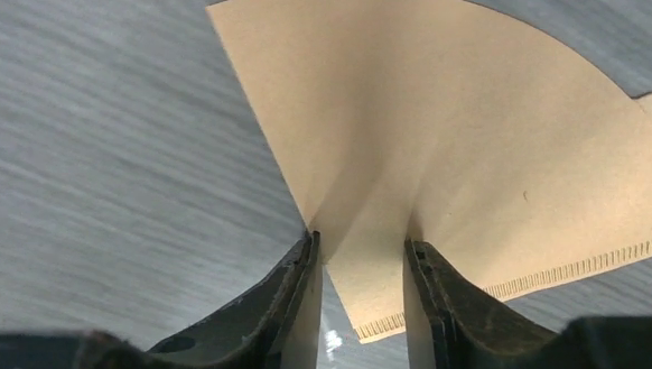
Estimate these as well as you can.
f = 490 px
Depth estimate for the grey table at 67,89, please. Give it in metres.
about 0.133 metres

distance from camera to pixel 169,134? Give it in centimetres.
about 13.7 centimetres

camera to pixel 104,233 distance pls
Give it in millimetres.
about 153 millimetres

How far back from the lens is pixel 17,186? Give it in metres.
about 0.147 metres

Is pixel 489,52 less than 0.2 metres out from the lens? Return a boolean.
true

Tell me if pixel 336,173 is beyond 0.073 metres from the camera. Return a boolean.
true

